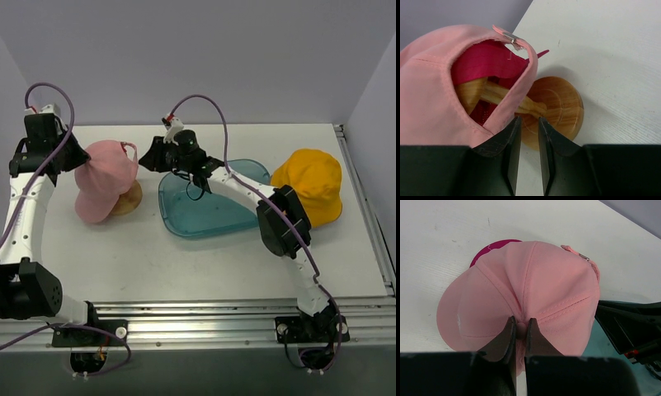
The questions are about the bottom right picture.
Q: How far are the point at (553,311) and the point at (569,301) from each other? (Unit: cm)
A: 2.1
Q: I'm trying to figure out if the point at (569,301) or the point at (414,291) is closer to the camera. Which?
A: point at (569,301)
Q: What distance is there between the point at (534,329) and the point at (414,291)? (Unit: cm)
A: 32.0
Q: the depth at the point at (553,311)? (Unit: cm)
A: 15.1
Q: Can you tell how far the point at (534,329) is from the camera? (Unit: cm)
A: 11.2
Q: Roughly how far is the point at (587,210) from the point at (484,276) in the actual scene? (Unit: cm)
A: 42.8
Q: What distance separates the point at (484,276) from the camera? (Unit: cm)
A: 16.8
